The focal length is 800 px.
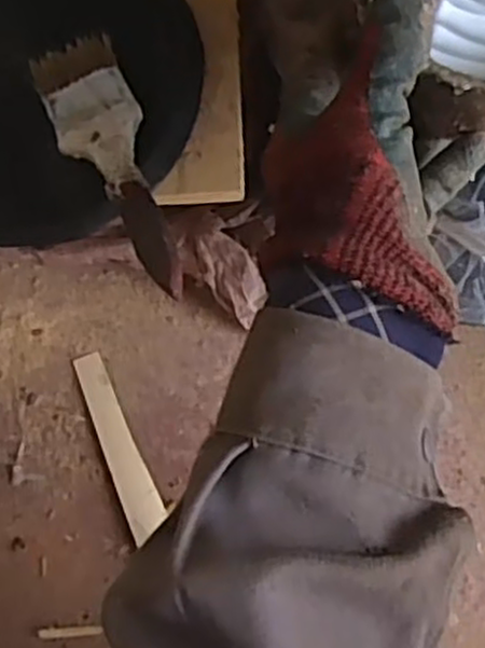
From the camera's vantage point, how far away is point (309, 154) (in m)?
0.322

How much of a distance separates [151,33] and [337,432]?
312mm

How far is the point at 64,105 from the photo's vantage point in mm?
469

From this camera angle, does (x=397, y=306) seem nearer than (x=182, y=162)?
Yes

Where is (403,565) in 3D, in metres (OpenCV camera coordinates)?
(0.055, 0.082, 0.276)

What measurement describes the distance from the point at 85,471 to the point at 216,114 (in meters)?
0.374

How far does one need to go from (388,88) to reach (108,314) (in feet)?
1.625

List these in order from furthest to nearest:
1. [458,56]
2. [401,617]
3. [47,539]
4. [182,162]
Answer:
1. [47,539]
2. [182,162]
3. [458,56]
4. [401,617]

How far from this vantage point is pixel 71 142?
463 millimetres

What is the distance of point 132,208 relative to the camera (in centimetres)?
45.4

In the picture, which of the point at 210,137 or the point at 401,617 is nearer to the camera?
the point at 401,617

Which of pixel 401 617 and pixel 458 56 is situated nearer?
pixel 401 617

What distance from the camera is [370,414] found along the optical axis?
295 mm

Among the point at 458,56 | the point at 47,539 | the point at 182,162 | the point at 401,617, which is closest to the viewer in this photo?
the point at 401,617

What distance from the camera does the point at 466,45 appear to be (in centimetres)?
35.7

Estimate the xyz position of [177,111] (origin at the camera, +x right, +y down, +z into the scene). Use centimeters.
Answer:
(-4.0, -13.2, 49.2)

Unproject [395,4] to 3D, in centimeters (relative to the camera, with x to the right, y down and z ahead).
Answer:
(6.1, -12.7, 31.0)

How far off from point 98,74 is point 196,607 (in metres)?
0.326

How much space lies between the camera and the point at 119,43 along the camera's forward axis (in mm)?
482

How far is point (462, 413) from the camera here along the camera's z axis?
0.726 m

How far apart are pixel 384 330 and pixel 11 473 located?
52.7cm

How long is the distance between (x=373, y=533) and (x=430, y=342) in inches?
2.97

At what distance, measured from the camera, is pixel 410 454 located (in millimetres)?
304
